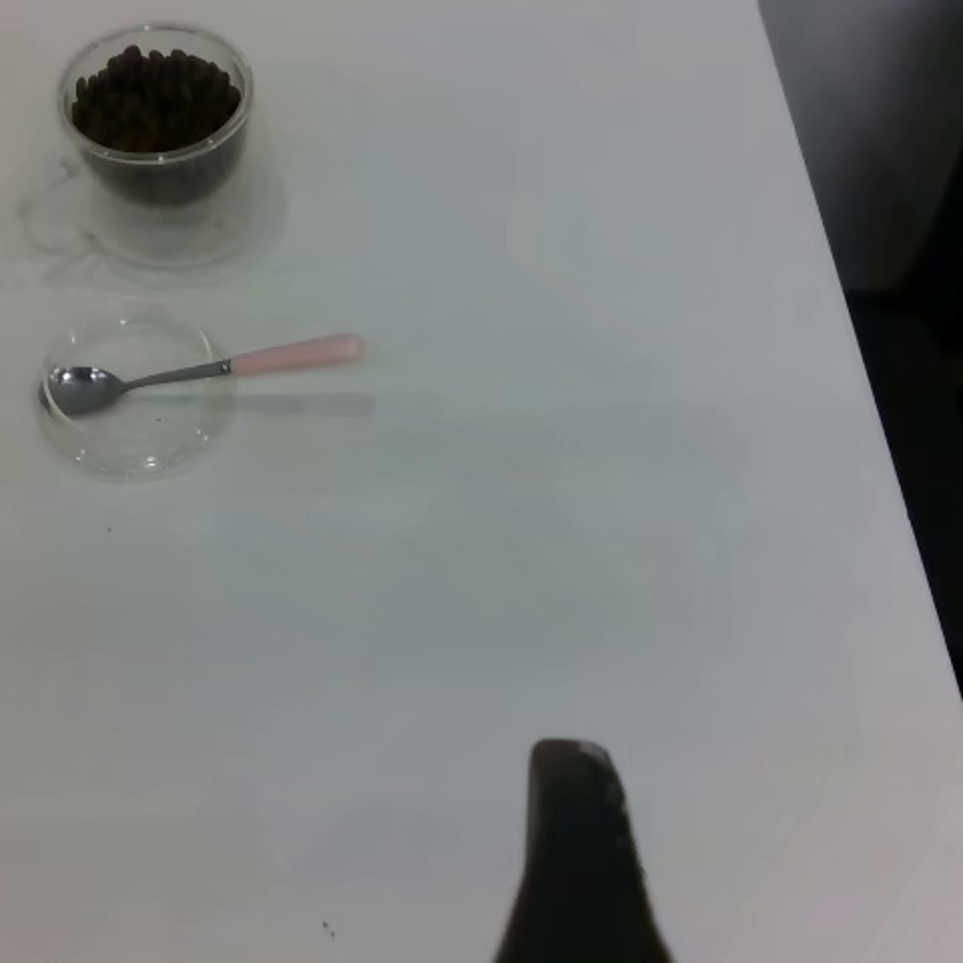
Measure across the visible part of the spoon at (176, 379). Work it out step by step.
Real span: about 13.7 cm
Endpoints: (50, 394), (357, 358)
Apparent span = sqrt((357 - 50)^2 + (394 - 358)^2) = 309 px
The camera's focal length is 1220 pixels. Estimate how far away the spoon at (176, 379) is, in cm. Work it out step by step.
Depth = focal length * real span / apparent span = 1220 * 13.7 / 309 = 54.1 cm
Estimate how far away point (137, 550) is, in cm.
50.4
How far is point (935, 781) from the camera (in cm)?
45.9
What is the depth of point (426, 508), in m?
0.514
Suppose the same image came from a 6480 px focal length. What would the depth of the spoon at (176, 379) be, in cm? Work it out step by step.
Depth = focal length * real span / apparent span = 6480 * 13.7 / 309 = 287.3 cm
